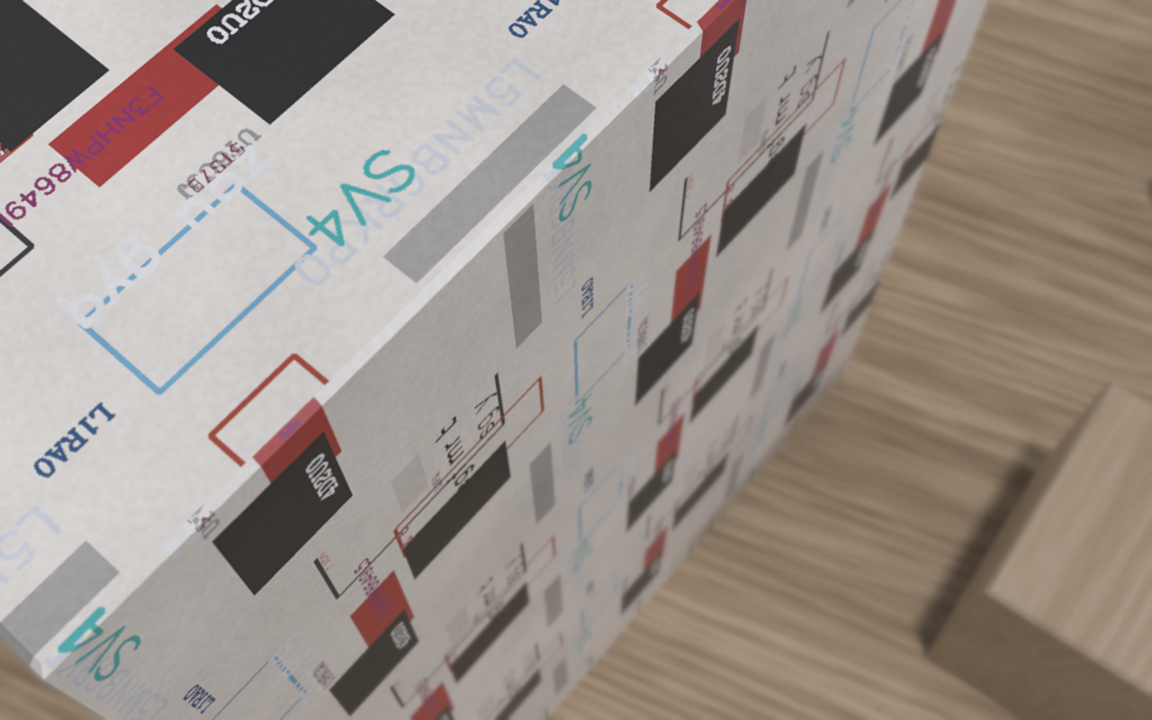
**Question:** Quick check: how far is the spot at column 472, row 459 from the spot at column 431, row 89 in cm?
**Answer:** I'd say 4.7 cm.

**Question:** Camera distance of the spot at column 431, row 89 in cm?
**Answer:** Maybe 13.3 cm.

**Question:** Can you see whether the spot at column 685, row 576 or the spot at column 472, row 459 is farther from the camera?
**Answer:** The spot at column 685, row 576 is deeper.

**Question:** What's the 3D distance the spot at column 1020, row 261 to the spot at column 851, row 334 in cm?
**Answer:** Approximately 7.0 cm.

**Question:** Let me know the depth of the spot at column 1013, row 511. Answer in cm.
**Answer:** 33.2 cm, roughly.

